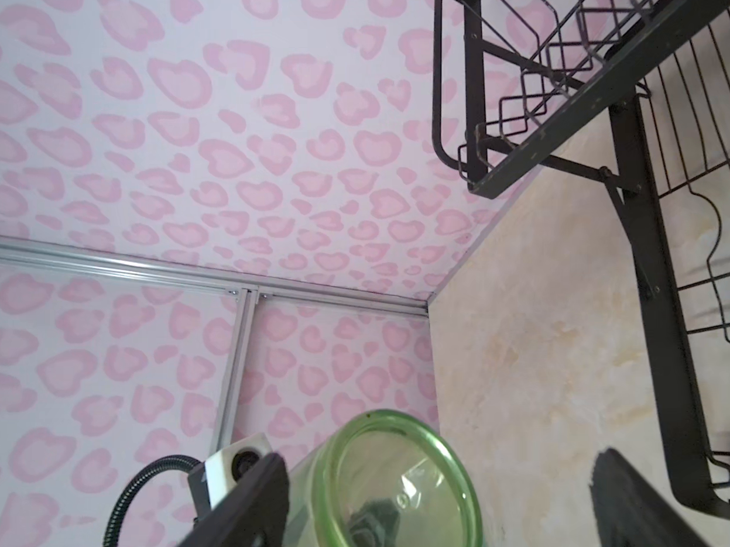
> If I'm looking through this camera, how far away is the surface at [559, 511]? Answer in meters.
approximately 0.456 meters
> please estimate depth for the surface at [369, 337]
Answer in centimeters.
approximately 92.6 centimeters
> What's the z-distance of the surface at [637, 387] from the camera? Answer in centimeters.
approximately 37.1 centimeters
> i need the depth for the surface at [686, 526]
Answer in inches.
approximately 2.5 inches
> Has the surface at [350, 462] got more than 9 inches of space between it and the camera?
no
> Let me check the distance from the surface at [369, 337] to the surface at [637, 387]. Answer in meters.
approximately 0.615 meters
